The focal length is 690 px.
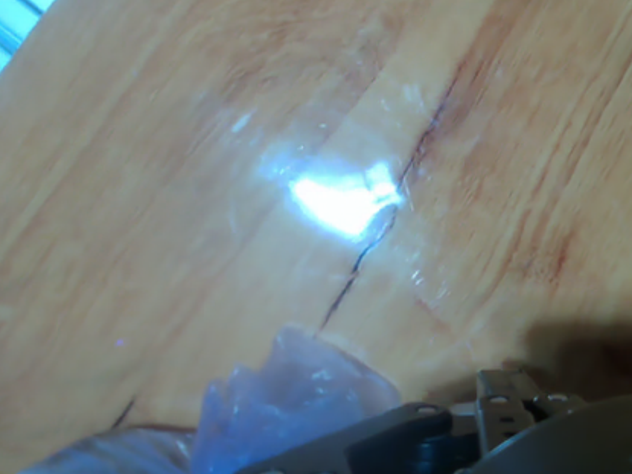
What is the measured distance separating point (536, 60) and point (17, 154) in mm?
284

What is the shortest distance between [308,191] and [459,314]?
0.10 m

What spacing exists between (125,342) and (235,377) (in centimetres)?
9.5

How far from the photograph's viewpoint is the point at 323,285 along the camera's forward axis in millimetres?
367

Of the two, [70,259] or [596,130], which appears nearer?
[596,130]

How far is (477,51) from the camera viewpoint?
1.172ft

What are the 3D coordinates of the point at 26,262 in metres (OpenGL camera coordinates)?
(-0.155, -0.014, -0.391)

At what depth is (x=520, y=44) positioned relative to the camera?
35.4cm

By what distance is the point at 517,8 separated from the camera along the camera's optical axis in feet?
1.16

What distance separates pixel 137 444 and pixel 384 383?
4.83 inches

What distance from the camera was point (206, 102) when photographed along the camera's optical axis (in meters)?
0.38

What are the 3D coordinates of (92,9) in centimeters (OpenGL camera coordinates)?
(-12.0, 12.3, -38.9)

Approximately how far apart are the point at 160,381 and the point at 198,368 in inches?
0.85

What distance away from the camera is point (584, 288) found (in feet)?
1.14

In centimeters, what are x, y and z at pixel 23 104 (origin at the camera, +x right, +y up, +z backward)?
(-15.7, 7.2, -39.4)

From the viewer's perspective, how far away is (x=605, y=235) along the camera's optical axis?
345 millimetres

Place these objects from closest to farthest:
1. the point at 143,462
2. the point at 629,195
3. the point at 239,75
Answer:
the point at 143,462
the point at 629,195
the point at 239,75

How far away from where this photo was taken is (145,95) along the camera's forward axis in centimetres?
38.3

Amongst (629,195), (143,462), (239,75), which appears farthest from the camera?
(239,75)

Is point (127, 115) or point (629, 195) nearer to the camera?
point (629, 195)

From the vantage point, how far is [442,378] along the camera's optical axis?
1.169 ft

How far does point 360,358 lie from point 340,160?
10.6 centimetres
